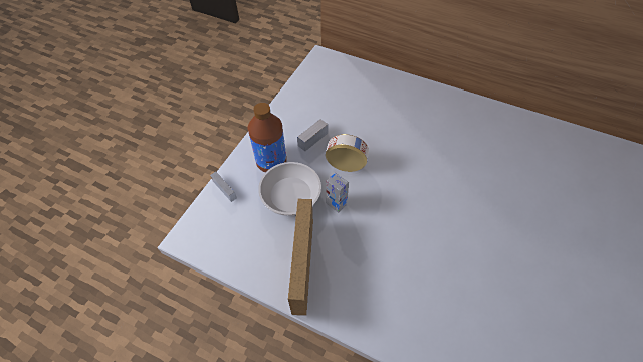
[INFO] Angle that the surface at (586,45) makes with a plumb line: 0 degrees
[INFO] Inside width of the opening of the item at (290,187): 11 centimetres
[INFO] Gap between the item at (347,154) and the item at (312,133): 5 centimetres
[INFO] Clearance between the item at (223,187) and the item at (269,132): 8 centimetres
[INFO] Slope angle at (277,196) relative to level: 0 degrees
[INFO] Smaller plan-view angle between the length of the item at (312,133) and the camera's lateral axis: 47 degrees
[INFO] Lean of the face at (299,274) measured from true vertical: 90 degrees
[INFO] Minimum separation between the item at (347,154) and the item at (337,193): 6 centimetres
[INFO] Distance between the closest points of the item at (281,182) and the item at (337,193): 1 centimetre
